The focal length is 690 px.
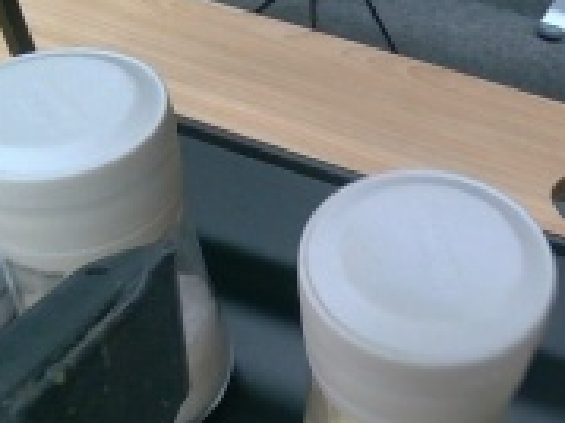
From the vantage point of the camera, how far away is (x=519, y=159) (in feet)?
1.233

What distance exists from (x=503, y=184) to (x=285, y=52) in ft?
0.577

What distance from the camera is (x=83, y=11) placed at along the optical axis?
0.494 meters

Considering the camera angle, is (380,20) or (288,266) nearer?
(288,266)

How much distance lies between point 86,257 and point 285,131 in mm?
227

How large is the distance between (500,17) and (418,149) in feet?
4.936

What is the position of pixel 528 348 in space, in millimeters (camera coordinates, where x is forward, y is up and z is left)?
(134, -28, -50)

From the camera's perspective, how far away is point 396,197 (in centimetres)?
15.5

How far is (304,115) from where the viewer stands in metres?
0.410

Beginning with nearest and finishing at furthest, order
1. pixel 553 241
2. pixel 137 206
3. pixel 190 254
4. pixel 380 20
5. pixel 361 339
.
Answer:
pixel 361 339 < pixel 137 206 < pixel 190 254 < pixel 553 241 < pixel 380 20

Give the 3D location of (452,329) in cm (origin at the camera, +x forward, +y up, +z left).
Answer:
(13.1, -2.3, -3.3)

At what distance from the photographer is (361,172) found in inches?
14.63

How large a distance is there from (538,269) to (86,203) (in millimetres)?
105

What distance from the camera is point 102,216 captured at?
17.6 cm

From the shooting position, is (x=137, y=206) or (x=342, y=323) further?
(x=137, y=206)

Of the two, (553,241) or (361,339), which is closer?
(361,339)

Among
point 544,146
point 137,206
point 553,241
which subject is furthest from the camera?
point 544,146

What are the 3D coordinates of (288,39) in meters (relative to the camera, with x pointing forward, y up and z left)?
(0.469, 0.115, -0.006)

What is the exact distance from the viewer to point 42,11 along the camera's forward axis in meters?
0.497

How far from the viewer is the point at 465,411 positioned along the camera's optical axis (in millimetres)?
141

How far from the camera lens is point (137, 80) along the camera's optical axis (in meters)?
0.186

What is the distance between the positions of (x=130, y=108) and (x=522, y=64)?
1.562 m

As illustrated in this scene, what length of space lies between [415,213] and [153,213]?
0.071 m
